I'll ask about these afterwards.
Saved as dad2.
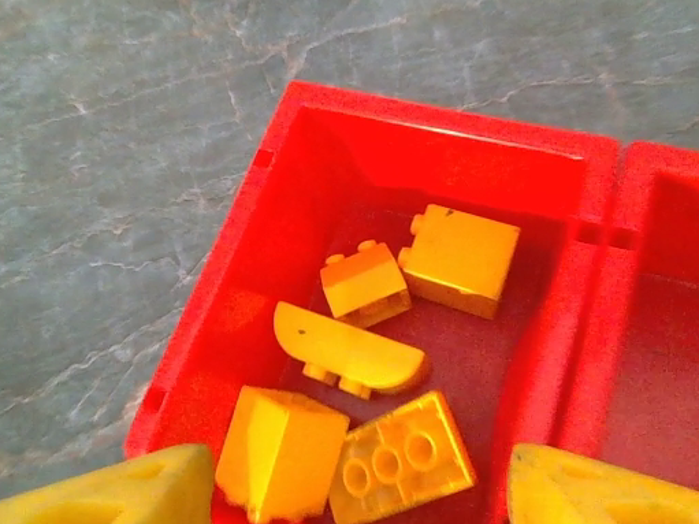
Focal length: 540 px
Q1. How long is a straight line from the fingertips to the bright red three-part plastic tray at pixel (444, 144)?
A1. 12.6 cm

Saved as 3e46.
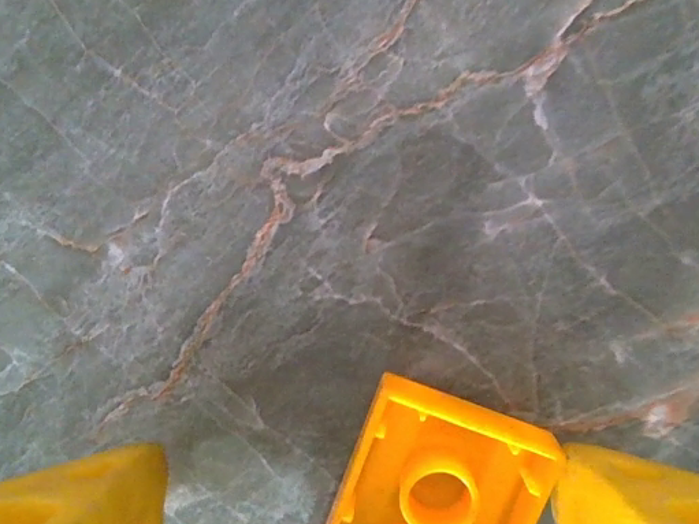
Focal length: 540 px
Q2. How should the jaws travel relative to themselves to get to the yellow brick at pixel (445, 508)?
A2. right by 1.5 cm / down by 0.6 cm / back by 0.3 cm

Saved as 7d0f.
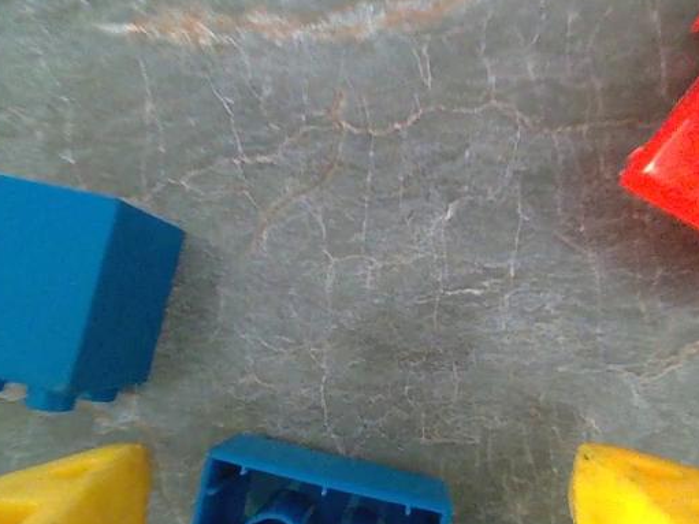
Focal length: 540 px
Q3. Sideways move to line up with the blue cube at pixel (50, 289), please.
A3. left by 5.9 cm

